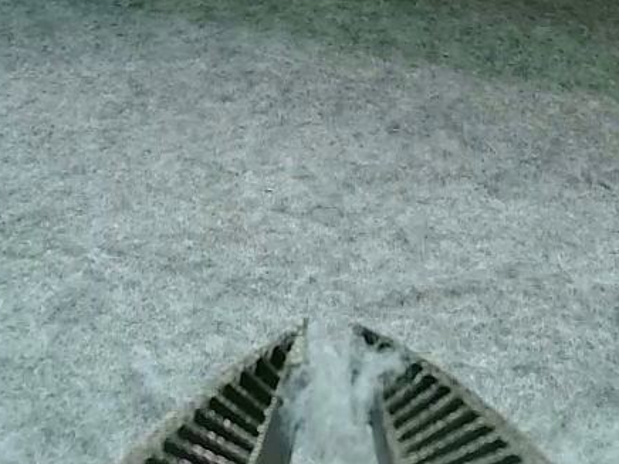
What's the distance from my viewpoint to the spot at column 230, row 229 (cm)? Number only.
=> 25.3
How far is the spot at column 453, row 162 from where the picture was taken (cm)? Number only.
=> 28.7
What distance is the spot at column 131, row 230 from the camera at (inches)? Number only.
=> 9.8
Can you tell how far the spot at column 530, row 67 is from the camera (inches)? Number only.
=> 13.4
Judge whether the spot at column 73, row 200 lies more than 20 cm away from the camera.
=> Yes
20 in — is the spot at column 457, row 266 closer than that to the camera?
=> Yes
